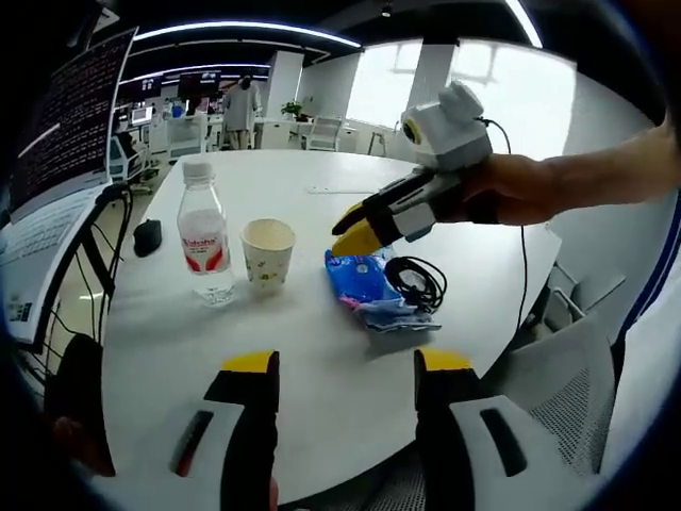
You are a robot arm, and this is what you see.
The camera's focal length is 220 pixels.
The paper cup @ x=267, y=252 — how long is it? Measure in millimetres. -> Probably 96 mm.
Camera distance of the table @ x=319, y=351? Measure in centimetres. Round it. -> Roughly 23 cm from the viewpoint.
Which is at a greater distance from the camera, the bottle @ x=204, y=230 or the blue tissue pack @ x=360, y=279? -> The blue tissue pack is further away.
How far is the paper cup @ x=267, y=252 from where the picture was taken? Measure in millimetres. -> 235 mm from the camera.
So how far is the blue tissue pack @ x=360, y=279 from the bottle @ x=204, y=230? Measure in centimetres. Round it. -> Just about 21 cm.
